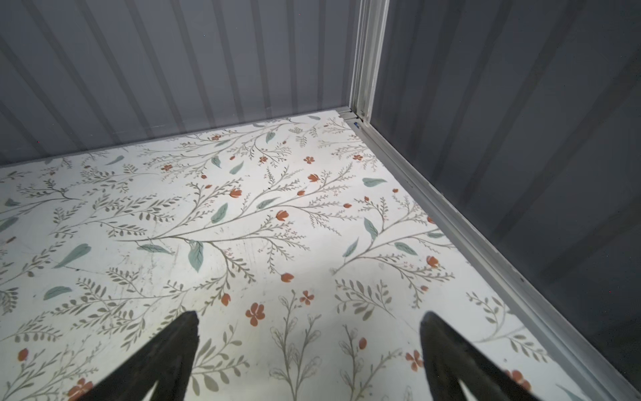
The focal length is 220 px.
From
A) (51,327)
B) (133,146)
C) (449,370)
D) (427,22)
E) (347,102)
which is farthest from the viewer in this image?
(347,102)

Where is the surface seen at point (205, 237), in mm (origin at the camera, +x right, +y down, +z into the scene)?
(-114, 44, 249)

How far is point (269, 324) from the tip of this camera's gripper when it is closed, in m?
0.111

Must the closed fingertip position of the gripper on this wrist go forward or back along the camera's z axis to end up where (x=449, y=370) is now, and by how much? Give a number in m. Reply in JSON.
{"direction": "back", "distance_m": 0.017}

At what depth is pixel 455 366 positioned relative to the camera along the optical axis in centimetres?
7.1

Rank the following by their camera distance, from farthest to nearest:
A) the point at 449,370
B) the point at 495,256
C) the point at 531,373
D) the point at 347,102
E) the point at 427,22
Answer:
the point at 347,102 > the point at 427,22 > the point at 495,256 > the point at 531,373 > the point at 449,370

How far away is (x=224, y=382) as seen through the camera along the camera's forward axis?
162mm

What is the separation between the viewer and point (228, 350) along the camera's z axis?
17.6cm

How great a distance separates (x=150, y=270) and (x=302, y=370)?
0.172 metres

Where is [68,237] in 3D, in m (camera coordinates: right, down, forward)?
(-0.271, 0.044, 0.253)

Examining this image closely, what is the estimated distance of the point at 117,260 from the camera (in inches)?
9.14

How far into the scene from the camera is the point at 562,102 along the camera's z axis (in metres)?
0.195

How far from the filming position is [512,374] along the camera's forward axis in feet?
0.531

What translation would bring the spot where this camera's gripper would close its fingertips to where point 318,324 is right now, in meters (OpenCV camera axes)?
(0.009, 0.051, 0.093)

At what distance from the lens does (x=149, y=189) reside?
0.305 meters

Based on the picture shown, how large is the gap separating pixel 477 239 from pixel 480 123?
129 millimetres

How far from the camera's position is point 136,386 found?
0.204 ft

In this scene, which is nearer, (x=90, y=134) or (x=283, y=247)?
(x=283, y=247)

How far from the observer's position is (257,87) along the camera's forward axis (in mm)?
431

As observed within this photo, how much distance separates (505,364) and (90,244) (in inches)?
15.73

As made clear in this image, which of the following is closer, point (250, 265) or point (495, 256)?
point (250, 265)

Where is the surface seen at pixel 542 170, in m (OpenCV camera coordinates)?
(0.228, -0.022, 0.218)

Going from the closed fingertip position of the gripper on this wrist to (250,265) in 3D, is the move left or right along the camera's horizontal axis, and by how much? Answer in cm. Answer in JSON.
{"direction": "left", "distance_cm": 5.7}

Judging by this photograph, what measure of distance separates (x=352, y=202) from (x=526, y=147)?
18.3cm

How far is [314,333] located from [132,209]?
260 millimetres

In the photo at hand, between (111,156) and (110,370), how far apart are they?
1.026 feet

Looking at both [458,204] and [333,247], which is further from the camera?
[458,204]
